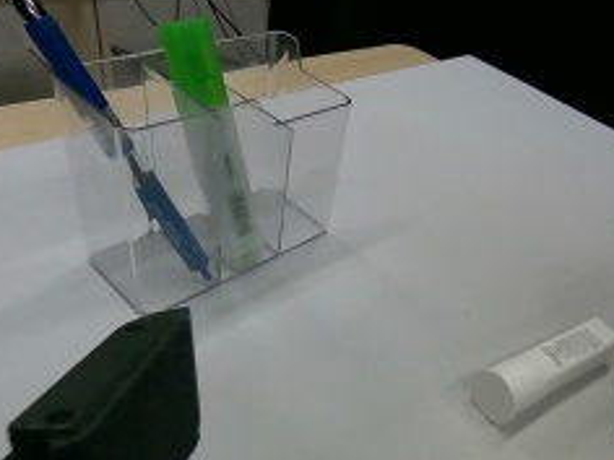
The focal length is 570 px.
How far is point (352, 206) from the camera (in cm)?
37.5
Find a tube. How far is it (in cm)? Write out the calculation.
Location: (545, 367)
Edges: (535, 346), (556, 388)
Apparent size = √((556 − 535)² + (388 − 346)²) = 47 px
Real size ≈ 2.2 cm
Distance from the camera = focal length × real size / apparent size = 570 × 2.2 / 47 = 26.7 cm
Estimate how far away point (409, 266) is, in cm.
34.0
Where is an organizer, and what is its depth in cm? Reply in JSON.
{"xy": [316, 149], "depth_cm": 29.1}
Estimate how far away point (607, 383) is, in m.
0.30
